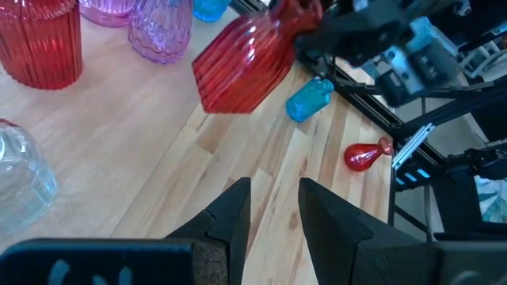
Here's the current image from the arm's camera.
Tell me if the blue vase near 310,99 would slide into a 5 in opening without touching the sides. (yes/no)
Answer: Yes
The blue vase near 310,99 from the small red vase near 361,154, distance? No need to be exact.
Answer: About 7 in
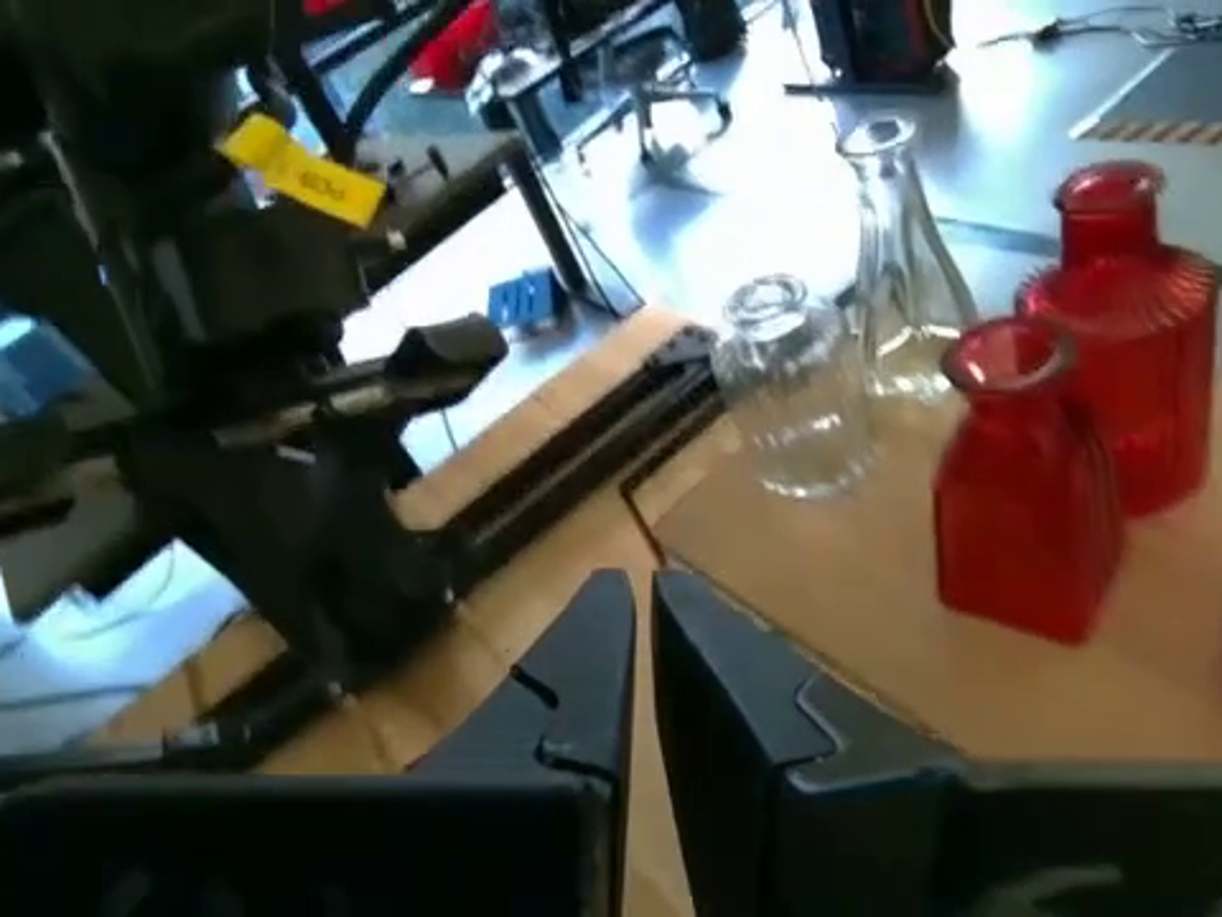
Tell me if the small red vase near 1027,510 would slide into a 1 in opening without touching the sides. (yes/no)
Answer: No
